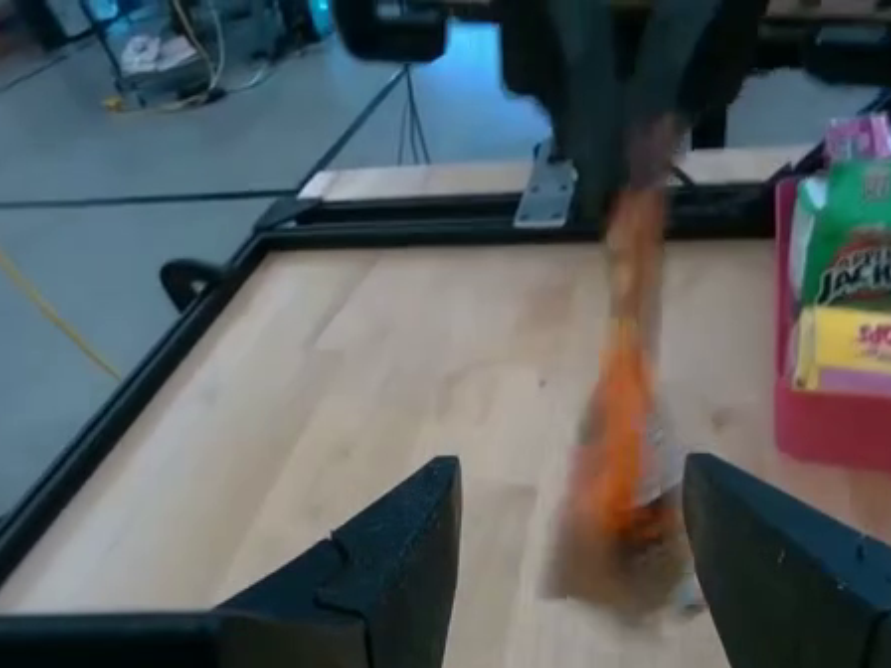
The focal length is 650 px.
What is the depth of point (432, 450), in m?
0.453
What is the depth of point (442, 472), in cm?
9.8
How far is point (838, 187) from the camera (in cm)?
38.3
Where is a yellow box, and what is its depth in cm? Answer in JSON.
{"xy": [868, 354], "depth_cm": 31.4}
